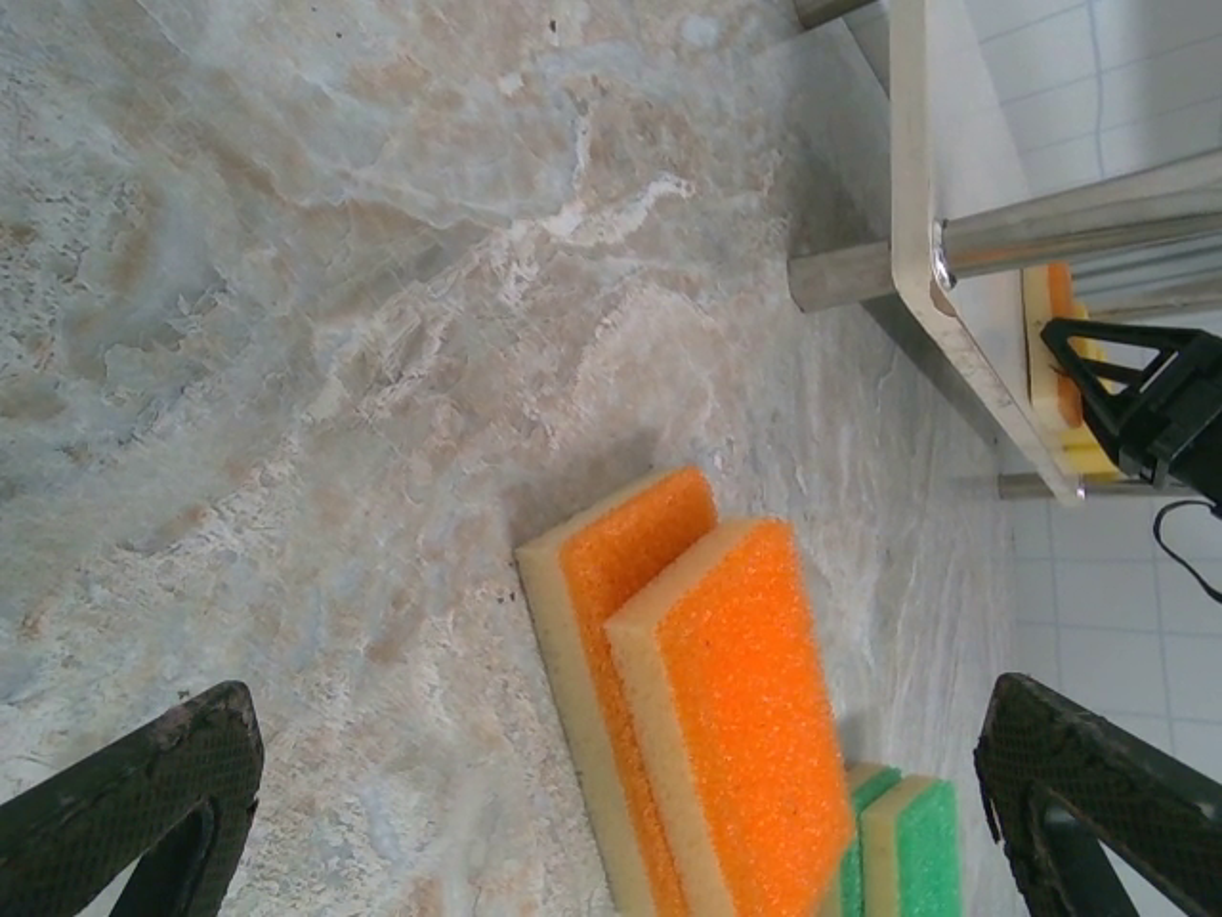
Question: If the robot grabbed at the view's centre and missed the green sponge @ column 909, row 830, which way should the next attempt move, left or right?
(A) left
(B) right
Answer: B

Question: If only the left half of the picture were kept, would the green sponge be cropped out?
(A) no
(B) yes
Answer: B

